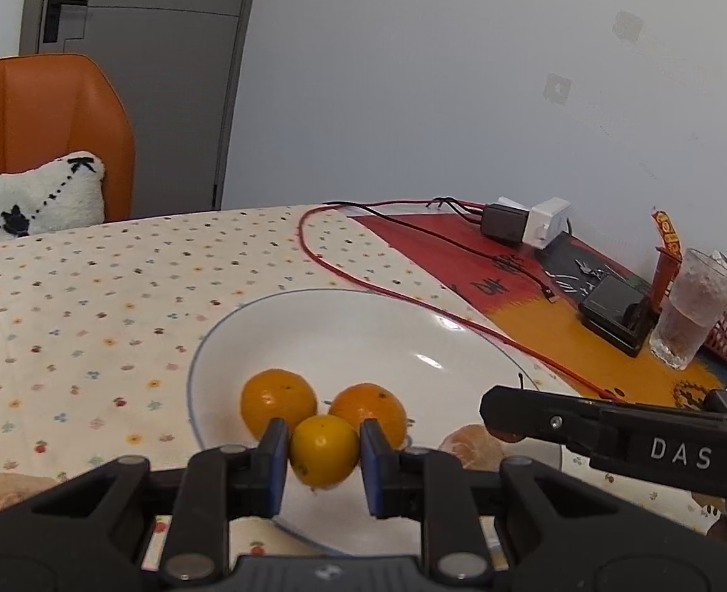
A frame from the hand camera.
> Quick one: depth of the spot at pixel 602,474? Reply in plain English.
Maybe 10.8 in.
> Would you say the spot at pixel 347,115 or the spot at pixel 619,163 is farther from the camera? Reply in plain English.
My answer is the spot at pixel 347,115.
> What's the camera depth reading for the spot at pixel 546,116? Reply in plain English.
Maybe 32.9 in.
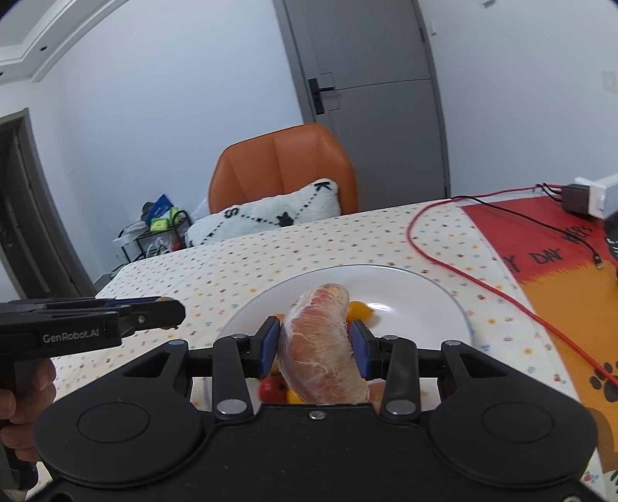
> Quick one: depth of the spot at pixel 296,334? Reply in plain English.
Maybe 4.6 in.
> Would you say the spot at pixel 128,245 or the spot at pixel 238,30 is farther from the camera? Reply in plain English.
My answer is the spot at pixel 128,245.
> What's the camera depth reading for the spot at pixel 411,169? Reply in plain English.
Maybe 70.4 in.
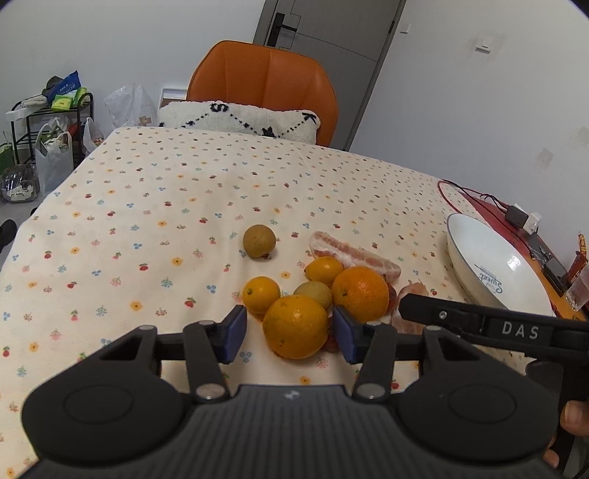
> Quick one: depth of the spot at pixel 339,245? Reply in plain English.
Maybe 9.4 in.
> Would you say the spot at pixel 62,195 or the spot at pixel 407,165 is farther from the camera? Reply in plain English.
My answer is the spot at pixel 407,165.
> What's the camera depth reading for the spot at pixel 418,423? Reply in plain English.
Maybe 1.8 in.
